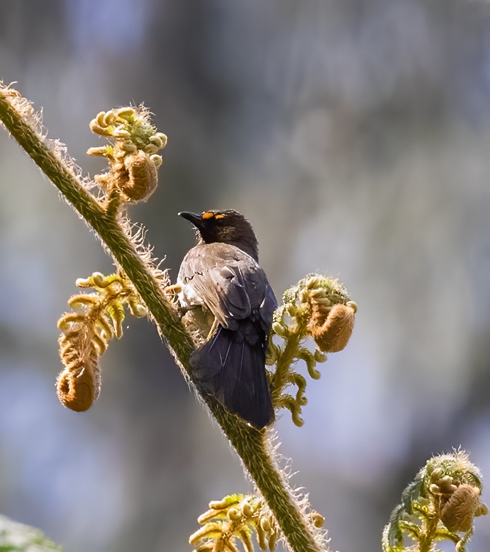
Between the brown curled frond at pixel 91,335 and the perched bird at pixel 233,313, which is nearer the lens?
A: the brown curled frond B: the perched bird
Answer: A
I'm curious how wide the brown curled frond at pixel 91,335 is.
A: 0.021 meters B: 0.079 meters C: 0.040 meters
Answer: C
how wide the perched bird at pixel 233,313 is?
A: 0.142 meters B: 0.081 meters C: 0.249 meters D: 0.438 meters
Answer: B
